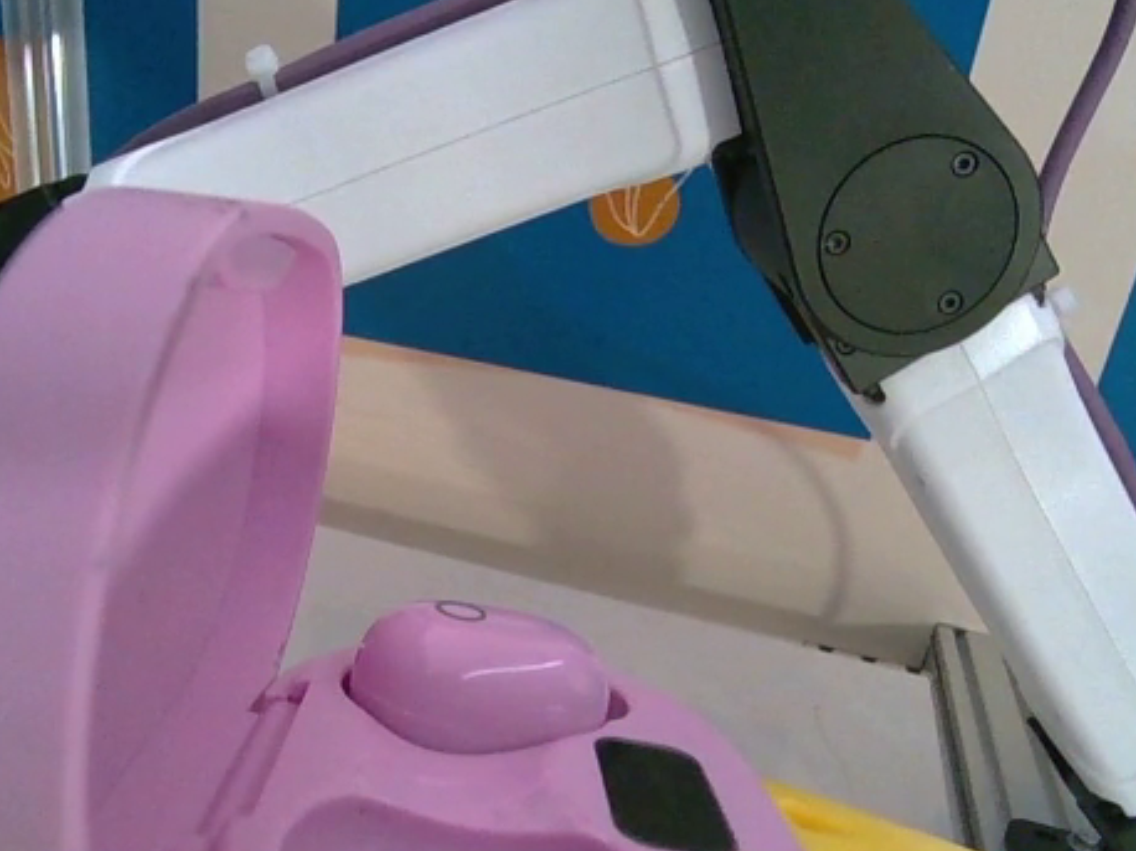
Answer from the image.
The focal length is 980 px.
Prompt: Suppose a lens blur is added that grows stronger with distance from the camera. Which of the lid or the purple earbud at x=452, y=676 would be more blurred?
Response: the purple earbud

Prompt: To keep a tool well away from the lid, on which side of the purple earbud at x=452, y=676 should it wait, left or right in the image?
Response: right

Prompt: Where, right or left, would the lid be in a top-bottom flipped copy of the picture?
Response: left

Prompt: Sorting objects by depth in ascending order, with depth measured from the camera, which comes first, the lid or the purple earbud at x=452, y=676?
Response: the lid

Prompt: Once the picture is rotated 180 degrees, which would have the smaller top-origin y pixel value, the lid or the purple earbud at x=452, y=676?
Response: the purple earbud

